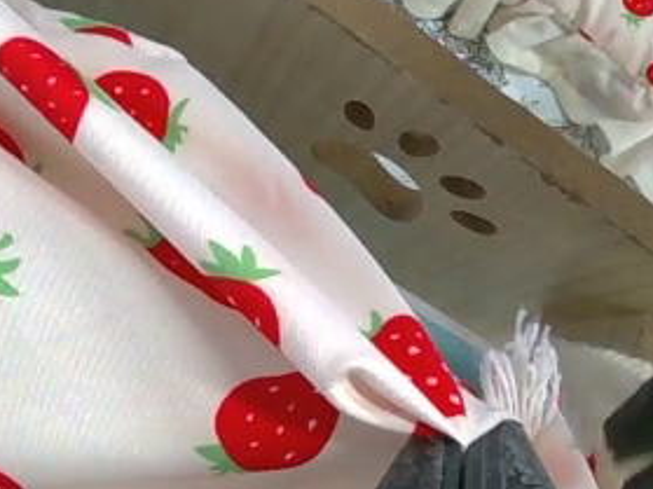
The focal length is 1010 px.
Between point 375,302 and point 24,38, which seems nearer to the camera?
point 375,302

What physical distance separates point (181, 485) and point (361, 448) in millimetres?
30

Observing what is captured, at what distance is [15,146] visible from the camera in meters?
0.172

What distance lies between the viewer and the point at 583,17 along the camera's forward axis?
0.388 m

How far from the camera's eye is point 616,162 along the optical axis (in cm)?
40.8

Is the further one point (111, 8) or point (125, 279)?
point (111, 8)

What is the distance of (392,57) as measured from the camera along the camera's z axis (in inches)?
9.11

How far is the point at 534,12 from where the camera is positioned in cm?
39.5

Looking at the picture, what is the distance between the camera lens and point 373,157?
27.3cm

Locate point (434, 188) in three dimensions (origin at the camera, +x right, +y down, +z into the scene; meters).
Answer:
(0.030, -0.015, 0.271)

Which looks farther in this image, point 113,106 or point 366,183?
point 366,183

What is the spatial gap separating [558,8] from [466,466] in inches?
12.14

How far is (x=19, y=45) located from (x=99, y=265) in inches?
1.41

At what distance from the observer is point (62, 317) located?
16.5 cm

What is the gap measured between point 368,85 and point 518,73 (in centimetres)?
19.4

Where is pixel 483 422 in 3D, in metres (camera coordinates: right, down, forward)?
(0.021, 0.024, 0.131)

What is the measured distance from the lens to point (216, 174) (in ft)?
0.542
